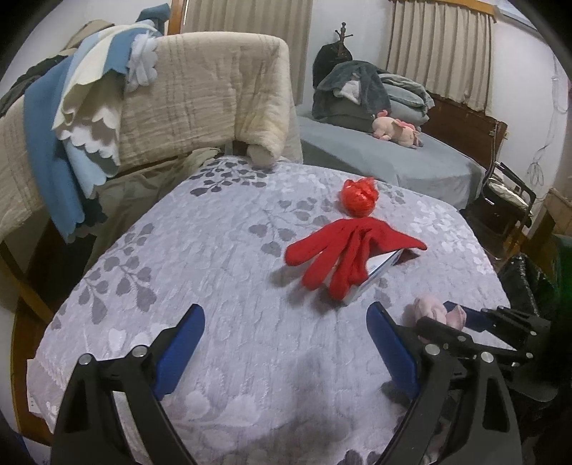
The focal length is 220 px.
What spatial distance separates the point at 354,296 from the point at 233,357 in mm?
115

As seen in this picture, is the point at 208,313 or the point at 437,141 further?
the point at 437,141

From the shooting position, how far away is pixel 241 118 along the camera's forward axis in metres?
0.430

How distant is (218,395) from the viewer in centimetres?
12.4

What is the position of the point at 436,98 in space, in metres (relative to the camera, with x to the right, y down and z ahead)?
(1.720, -1.649, 1.618)

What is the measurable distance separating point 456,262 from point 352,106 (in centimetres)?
131.8

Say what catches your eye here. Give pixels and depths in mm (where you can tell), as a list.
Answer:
- wad [429, 309]: 158 mm
- black trash bag [526, 283]
- bed [393, 157]: 747 mm

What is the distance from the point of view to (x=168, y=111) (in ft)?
1.054

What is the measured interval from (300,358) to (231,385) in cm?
5.8

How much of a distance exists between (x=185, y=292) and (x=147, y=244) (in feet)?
0.306

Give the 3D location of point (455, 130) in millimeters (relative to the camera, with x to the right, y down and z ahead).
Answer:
(1843, -1227, 1586)

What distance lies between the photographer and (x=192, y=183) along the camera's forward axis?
1.150 feet

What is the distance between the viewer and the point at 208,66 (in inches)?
11.82

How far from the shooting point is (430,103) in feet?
3.416

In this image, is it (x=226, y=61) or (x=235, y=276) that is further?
(x=226, y=61)

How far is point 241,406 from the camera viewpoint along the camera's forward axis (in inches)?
4.73

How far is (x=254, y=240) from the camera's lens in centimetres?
25.4

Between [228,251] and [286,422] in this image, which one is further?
[228,251]
